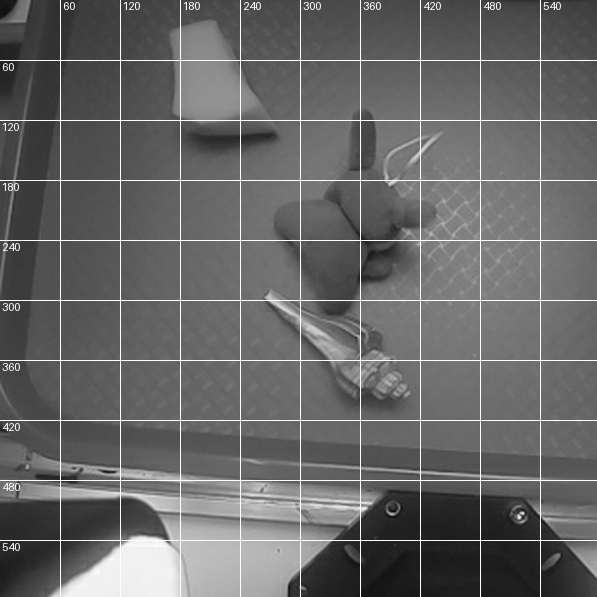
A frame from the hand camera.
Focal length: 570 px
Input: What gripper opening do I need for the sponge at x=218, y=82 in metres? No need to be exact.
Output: 0.04
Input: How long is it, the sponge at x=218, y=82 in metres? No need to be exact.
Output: 0.06
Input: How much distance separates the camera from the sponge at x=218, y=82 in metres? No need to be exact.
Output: 0.27
